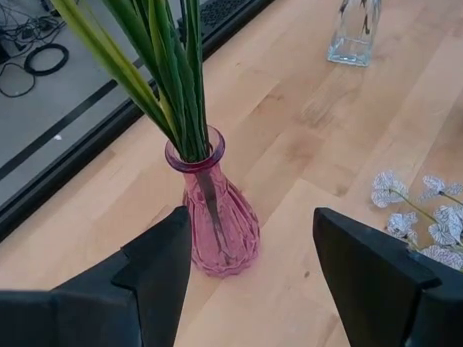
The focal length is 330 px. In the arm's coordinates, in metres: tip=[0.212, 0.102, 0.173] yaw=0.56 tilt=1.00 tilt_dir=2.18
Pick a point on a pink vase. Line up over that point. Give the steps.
Pink vase: at (220, 223)
Going straight down, the gripper lands at: (255, 334)
Gap right in the image ≈ -0.021 m
Gap up in the image ≈ 0.060 m
Image right, in the arm's axes = (cos(yaw), sin(yaw)) = (cos(0.56), sin(0.56)) = (0.847, 0.531)
Image up, in the arm's axes = (-sin(yaw), cos(yaw)) = (-0.531, 0.847)
Move = gap right · image right + gap up · image up = -0.021 · (0.847, 0.531) + 0.060 · (-0.531, 0.847) = (-0.050, 0.040) m
Goal = tip + move = (0.212, 0.102) + (-0.050, 0.040) = (0.162, 0.142) m
Length of the move = √((-0.050)² + 0.040²) = 0.064 m
Lined up before moving (within 0.02 m)? 0.064 ≥ 0.02, so no
